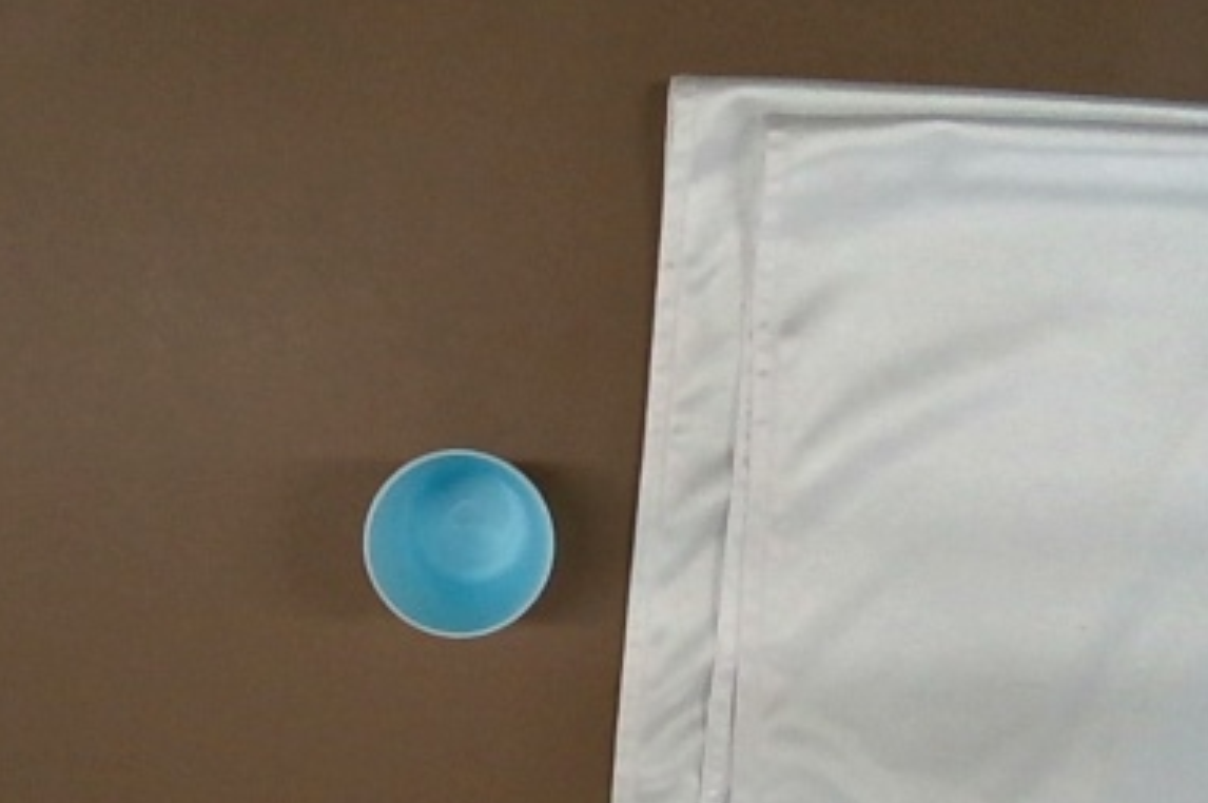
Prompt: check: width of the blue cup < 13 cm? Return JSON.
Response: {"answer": true}

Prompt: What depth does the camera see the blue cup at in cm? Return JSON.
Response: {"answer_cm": 57.5}

